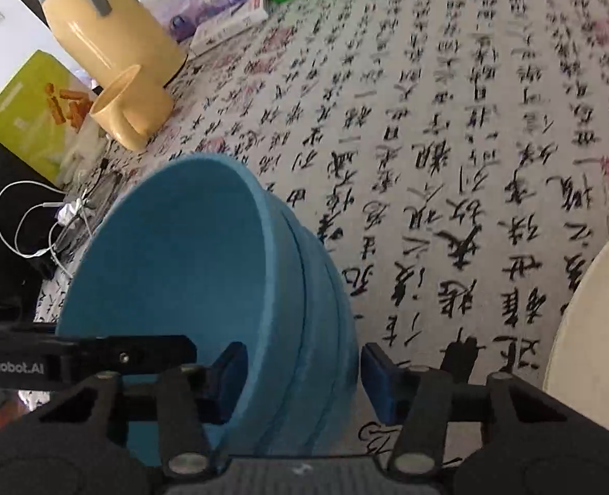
The estimated depth of the yellow thermos at x=107, y=27 from the camera is 16.8in.
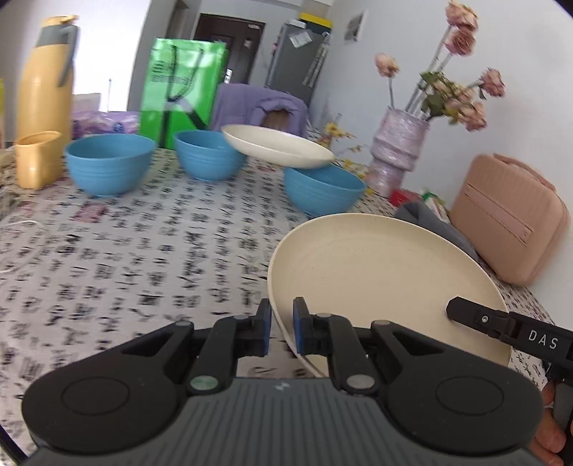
The estimated depth of the table at x=125, y=244 from the camera is 10.2in.
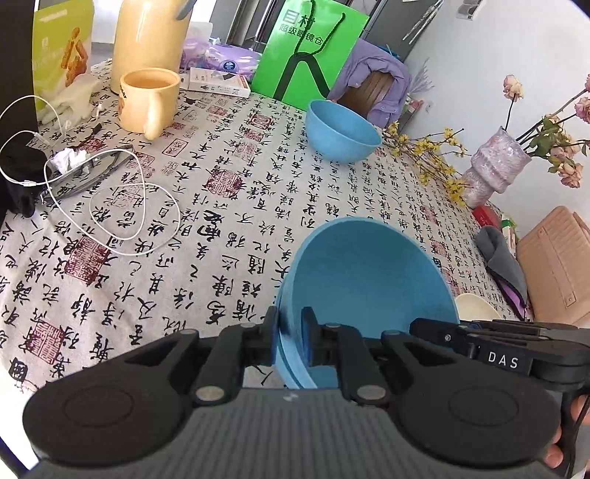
The estimated depth of the green bag at x=310, y=48 from the camera is 18.2in.
